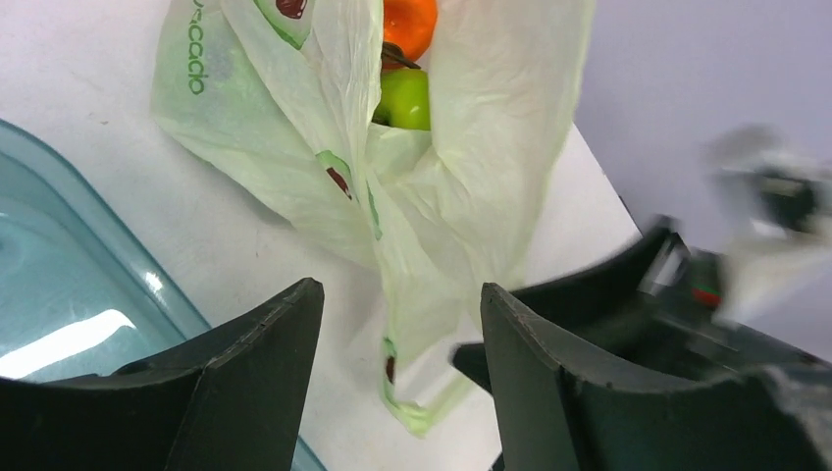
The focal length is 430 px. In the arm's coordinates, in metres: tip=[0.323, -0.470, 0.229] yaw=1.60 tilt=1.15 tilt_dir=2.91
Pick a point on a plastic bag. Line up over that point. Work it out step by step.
Plastic bag: pixel (417, 201)
Spot straight below the gripper: (275, 307)
Offset right in the picture ≈ 0.070 m
Offset up in the picture ≈ 0.071 m
Picture right, in the arm's axes = (cos(yaw), sin(yaw)) = (cos(1.60), sin(1.60)) = (-0.029, 1.000)
Picture up, in the arm's axes = (-sin(yaw), cos(yaw)) = (-1.000, -0.029)
Move = offset right × picture right + offset up × picture up = 0.070 × (-0.029, 1.000) + 0.071 × (-1.000, -0.029) = (-0.073, 0.068) m
Goal = tip + move = (0.323, -0.470) + (-0.073, 0.068) = (0.250, -0.402) m
Distance to move = √((-0.073)² + 0.068²) = 0.100 m
Lined up to begin with (within 0.02 m)? 0.100 ≥ 0.02, so no
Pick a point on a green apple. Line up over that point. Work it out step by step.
Green apple: pixel (402, 110)
Spot straight below the gripper: (275, 307)
Offset right in the picture ≈ 0.068 m
Offset up in the picture ≈ 0.147 m
Picture right, in the arm's axes = (cos(yaw), sin(yaw)) = (cos(1.60), sin(1.60)) = (-0.029, 1.000)
Picture up, in the arm's axes = (-sin(yaw), cos(yaw)) = (-1.000, -0.029)
Move = offset right × picture right + offset up × picture up = 0.068 × (-0.029, 1.000) + 0.147 × (-1.000, -0.029) = (-0.149, 0.064) m
Goal = tip + move = (0.323, -0.470) + (-0.149, 0.064) = (0.174, -0.406) m
Distance to move = √((-0.149)² + 0.064²) = 0.162 m
Lined up to begin with (within 0.02 m)? 0.162 ≥ 0.02, so no
